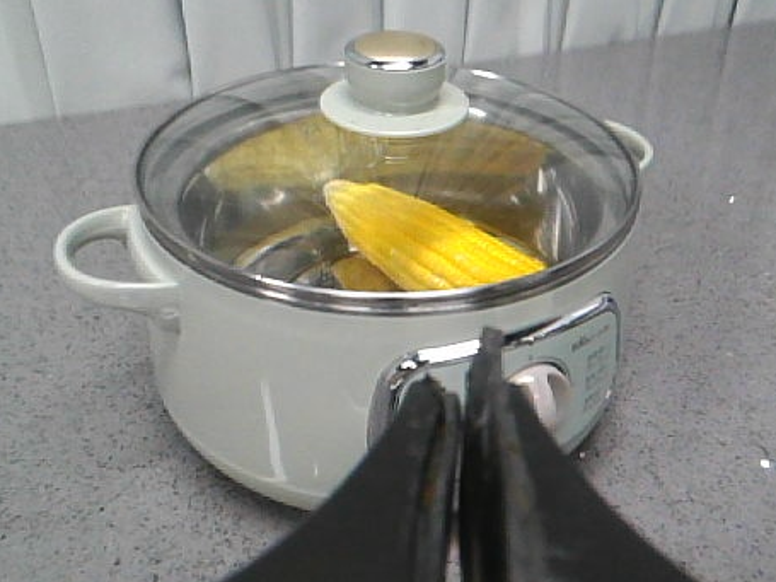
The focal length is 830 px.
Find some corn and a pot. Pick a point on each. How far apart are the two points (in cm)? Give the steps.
Corn: at (427, 248), depth ≈ 40.8 cm
Pot: at (287, 364), depth ≈ 33.2 cm
Offset in the image plane ≈ 6.9 cm
Depth offset = 40.8 - 33.2 = 7.6 cm
Straight-line distance = √(offset in the image plane² + depth offset²) = √(6.9² + 7.6²) = 10.3 cm
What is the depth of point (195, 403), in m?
0.372
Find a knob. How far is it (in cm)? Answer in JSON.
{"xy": [548, 388], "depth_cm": 34.2}
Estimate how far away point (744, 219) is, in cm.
66.3
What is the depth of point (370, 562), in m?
0.071
